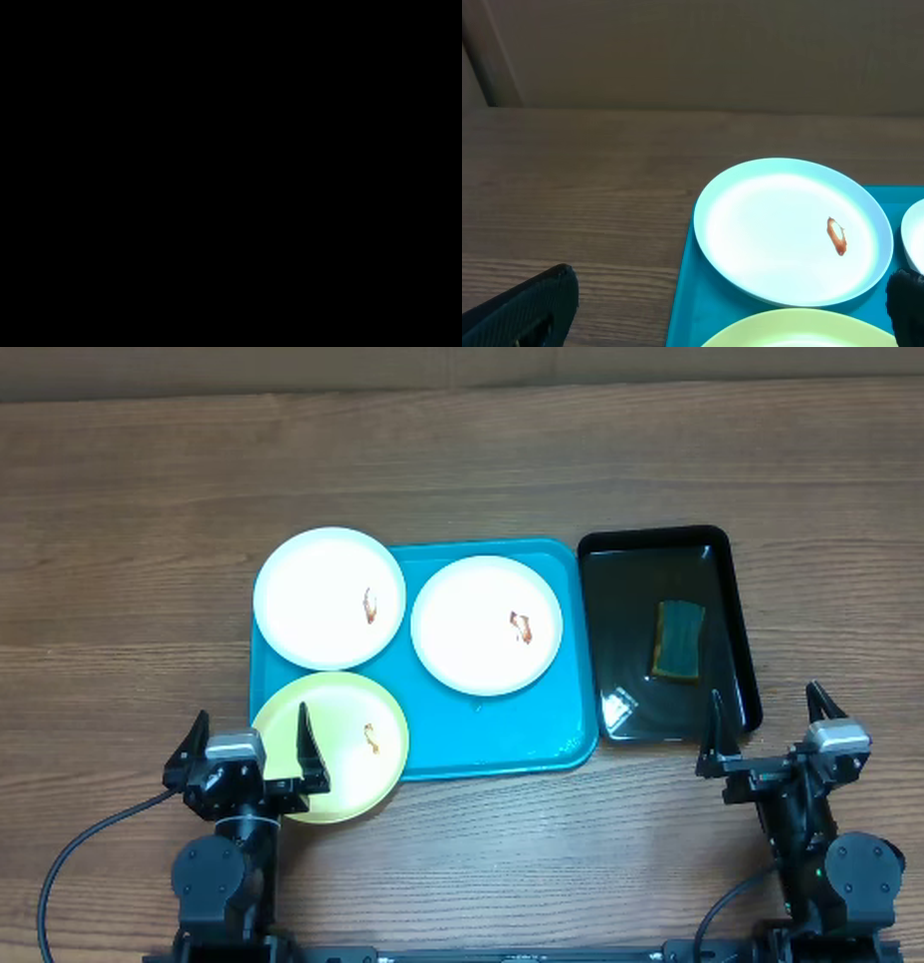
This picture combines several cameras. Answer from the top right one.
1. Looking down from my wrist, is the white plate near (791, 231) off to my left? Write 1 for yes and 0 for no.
0
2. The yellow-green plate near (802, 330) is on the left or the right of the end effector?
right
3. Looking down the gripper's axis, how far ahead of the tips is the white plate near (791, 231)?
roughly 19.4 centimetres
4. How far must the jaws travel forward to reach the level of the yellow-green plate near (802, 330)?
roughly 8.6 centimetres
